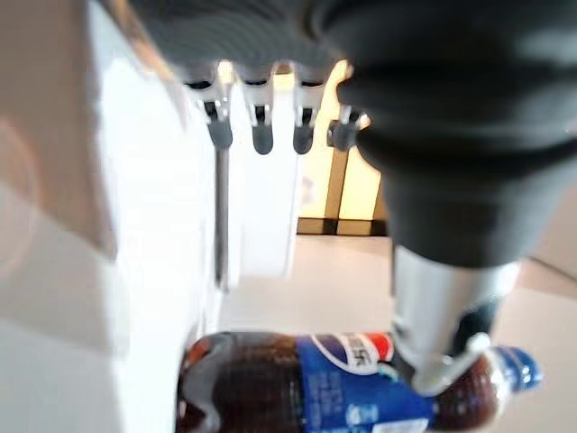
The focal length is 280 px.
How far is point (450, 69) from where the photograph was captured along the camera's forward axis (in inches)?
1.85

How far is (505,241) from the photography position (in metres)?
0.063

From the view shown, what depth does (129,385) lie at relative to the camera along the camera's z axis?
83mm

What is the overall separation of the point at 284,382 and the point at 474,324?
0.328 feet

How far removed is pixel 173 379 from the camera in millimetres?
134

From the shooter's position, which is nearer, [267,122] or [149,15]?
[149,15]

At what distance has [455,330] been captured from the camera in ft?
0.269

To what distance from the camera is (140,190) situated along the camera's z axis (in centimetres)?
8.5

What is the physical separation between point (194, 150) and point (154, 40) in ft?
0.360

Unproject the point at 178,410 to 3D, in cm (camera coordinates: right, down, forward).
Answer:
(-5.9, 9.2, 14.6)

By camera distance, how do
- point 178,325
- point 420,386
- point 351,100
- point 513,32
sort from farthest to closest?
1. point 178,325
2. point 420,386
3. point 351,100
4. point 513,32

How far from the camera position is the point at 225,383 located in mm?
145

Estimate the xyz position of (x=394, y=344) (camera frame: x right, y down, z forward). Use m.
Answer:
(0.037, 0.042, 0.104)

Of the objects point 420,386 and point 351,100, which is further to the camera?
point 420,386

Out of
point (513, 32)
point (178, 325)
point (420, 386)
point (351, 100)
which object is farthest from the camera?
point (178, 325)

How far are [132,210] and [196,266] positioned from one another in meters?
0.127

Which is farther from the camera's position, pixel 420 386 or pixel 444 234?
pixel 420 386

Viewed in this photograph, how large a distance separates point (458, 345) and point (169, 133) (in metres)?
0.128

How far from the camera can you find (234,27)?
6.1 cm

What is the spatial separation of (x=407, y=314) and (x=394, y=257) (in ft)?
0.064

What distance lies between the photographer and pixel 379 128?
0.063 m

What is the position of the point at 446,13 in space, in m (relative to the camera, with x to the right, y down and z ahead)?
(0.023, -0.032, 0.042)

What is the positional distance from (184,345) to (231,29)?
0.157 meters
